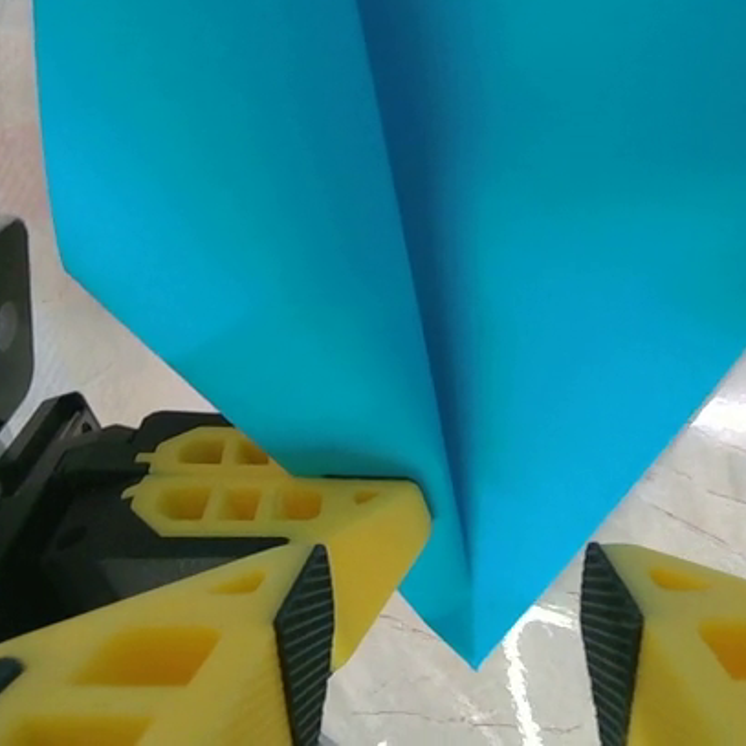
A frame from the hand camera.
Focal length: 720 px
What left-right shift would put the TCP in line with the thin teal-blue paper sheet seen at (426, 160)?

0.6 centimetres left

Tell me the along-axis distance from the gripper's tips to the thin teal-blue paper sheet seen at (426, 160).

Approximately 8.0 centimetres

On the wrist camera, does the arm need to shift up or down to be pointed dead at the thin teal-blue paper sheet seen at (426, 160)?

Up

